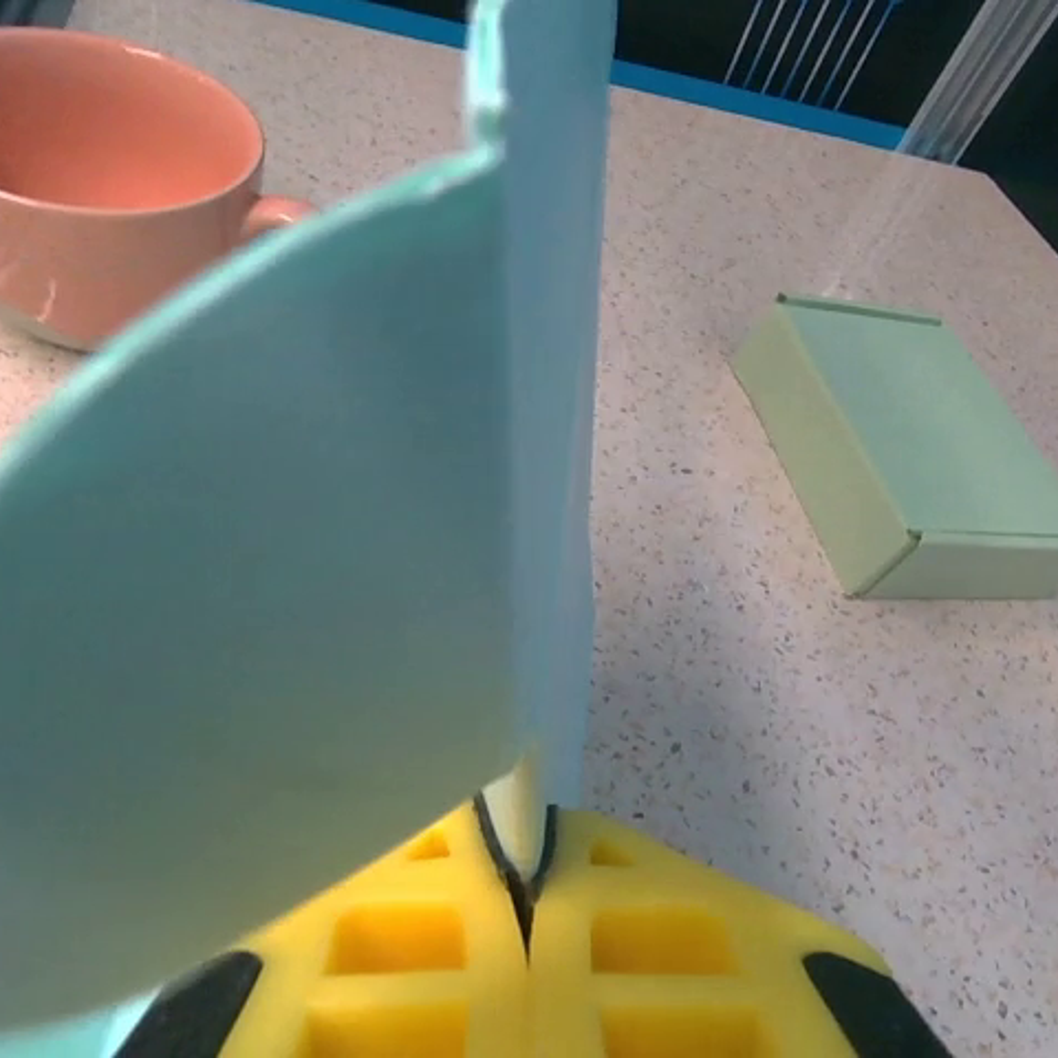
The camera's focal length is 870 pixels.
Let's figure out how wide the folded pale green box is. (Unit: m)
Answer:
about 0.17m
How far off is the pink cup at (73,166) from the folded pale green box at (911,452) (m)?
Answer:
about 0.36m
